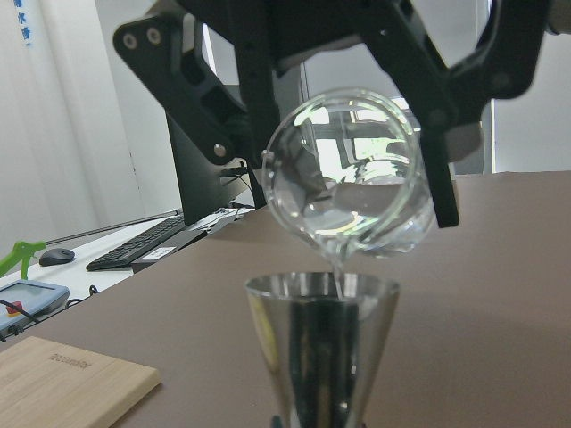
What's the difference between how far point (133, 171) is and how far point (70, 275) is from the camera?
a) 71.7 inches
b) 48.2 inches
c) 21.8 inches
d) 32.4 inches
b
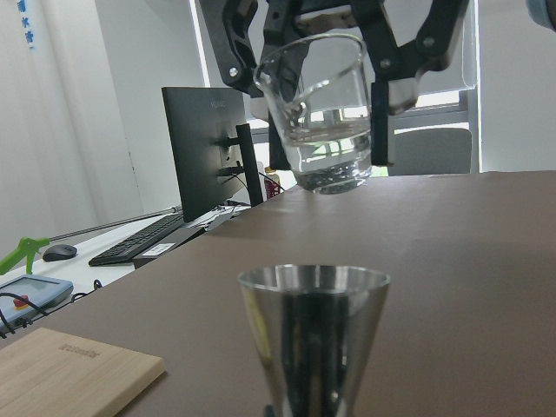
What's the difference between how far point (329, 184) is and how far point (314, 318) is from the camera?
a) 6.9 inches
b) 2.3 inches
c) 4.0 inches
c
